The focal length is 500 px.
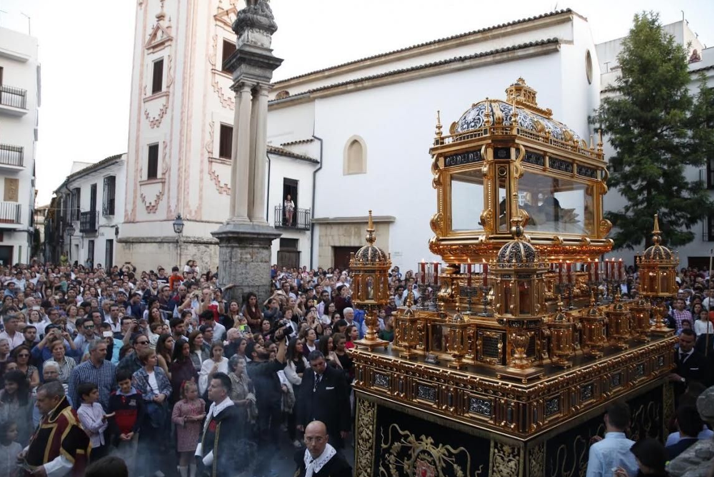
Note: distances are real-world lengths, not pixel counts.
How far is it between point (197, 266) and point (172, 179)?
12.1 ft

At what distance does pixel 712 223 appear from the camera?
18691 mm

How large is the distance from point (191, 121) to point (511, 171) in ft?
54.3

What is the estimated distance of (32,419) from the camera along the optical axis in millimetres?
4681

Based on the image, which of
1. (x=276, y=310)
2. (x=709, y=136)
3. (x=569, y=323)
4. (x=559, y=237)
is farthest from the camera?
(x=709, y=136)

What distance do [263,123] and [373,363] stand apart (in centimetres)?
930

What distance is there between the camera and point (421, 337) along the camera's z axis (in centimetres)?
403

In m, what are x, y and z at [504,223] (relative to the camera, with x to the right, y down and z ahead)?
(1.22, -0.12, 4.08)

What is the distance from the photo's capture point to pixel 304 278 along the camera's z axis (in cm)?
1616

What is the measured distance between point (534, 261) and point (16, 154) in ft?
81.1

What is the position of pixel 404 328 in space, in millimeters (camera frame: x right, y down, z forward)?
(391, 749, 4099)

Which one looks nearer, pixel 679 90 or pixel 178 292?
pixel 178 292

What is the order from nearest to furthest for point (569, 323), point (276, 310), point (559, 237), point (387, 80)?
point (569, 323), point (559, 237), point (276, 310), point (387, 80)

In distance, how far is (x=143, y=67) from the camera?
20.4 meters

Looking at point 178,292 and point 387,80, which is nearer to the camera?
point 178,292

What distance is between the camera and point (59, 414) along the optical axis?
383 cm

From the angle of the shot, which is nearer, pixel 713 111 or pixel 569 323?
pixel 569 323

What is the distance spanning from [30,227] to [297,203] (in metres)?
13.1

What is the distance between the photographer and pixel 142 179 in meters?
20.0

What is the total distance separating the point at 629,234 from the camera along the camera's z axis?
16593 millimetres

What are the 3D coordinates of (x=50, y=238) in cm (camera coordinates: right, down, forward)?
(-2366, 3, 3858)

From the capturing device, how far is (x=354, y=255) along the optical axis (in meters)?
4.70

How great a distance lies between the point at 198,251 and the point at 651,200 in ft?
52.1
